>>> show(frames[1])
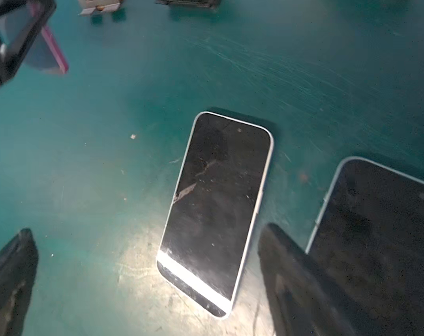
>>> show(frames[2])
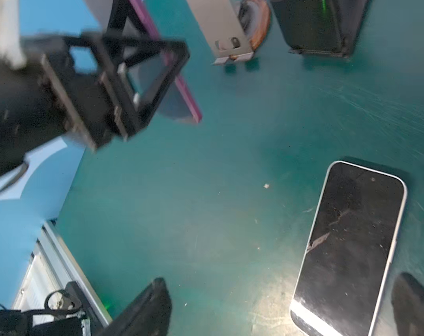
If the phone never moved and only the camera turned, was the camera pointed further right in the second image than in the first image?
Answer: no
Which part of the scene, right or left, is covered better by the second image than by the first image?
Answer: left
